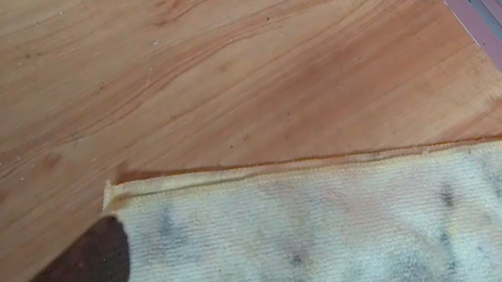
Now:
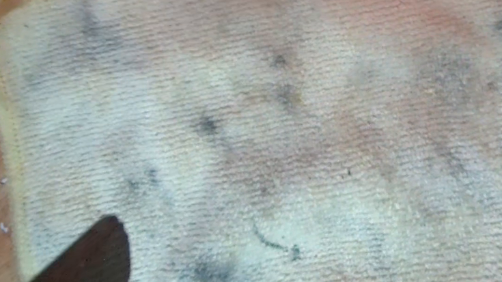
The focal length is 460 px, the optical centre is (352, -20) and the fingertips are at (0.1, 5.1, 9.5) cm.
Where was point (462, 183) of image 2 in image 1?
out of view
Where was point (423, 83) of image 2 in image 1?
[395, 281]
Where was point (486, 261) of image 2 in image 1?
out of view
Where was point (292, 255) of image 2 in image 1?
out of view
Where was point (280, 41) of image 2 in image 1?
[298, 244]
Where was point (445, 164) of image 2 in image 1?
out of view
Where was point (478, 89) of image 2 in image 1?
out of view
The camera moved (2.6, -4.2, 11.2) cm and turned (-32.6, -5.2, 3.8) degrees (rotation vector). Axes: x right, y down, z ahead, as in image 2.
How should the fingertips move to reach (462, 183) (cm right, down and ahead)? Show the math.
Match in image 1: out of view, so can't triangulate
Depth ~ 16.3 cm
Right of the camera ~ 3.9 cm
Down from the camera ~ 6.7 cm
Offset = (right, down, depth) - fingertips = (3.9, 6.7, 16.3) - (0.1, 5.1, 9.5) = (3.8, 1.6, 6.8) cm
Between the fingers? no
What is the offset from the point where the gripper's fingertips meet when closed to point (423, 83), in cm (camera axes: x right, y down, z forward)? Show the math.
Match in image 1: (395, 281)
Lens distortion: small, but non-square pixels can throw off triangulation
Depth ~ 16.6 cm
Right of the camera ~ 2.5 cm
Down from the camera ~ 3.5 cm
Offset = (right, down, depth) - fingertips = (2.5, 3.5, 16.6) - (0.1, 5.1, 9.5) = (2.4, -1.6, 7.1) cm
Between the fingers? no
